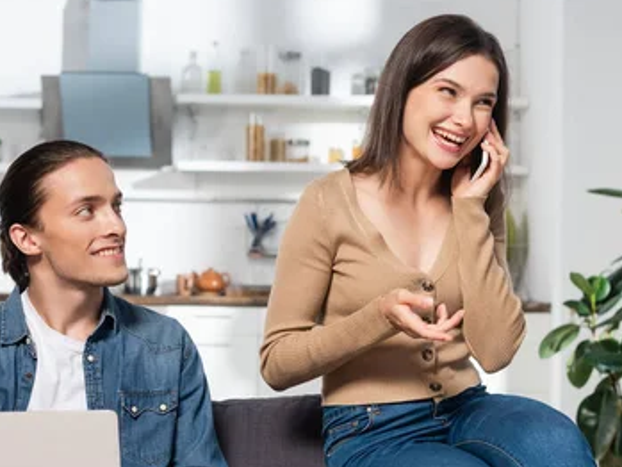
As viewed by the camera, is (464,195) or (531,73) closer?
(464,195)

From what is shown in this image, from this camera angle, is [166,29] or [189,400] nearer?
[189,400]

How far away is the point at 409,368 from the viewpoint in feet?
7.49

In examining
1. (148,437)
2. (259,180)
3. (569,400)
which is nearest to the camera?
(148,437)

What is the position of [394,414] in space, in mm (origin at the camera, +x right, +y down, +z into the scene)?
(143, 309, 2266)

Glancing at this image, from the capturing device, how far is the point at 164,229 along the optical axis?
644 centimetres

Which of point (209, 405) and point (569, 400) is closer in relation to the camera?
point (209, 405)

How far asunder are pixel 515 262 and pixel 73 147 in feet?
13.4

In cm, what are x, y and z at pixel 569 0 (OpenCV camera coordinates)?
(108, -97, 562)

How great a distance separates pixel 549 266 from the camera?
18.7ft

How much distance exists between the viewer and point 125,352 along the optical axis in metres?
2.22

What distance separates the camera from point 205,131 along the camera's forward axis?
6476 mm

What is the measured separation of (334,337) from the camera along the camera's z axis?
2167 mm

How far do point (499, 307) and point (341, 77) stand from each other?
4.39 m

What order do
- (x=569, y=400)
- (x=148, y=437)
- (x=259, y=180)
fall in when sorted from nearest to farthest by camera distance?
(x=148, y=437), (x=569, y=400), (x=259, y=180)

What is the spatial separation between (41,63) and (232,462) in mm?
4489

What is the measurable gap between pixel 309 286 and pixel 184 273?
4137mm

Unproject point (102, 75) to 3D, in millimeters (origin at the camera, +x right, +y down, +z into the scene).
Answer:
(-948, -717, 6029)

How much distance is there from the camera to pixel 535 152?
6069mm

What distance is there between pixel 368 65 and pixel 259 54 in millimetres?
580

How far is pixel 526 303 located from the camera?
5.71 meters

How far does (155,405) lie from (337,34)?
457 cm

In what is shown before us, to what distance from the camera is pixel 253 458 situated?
2.35 m
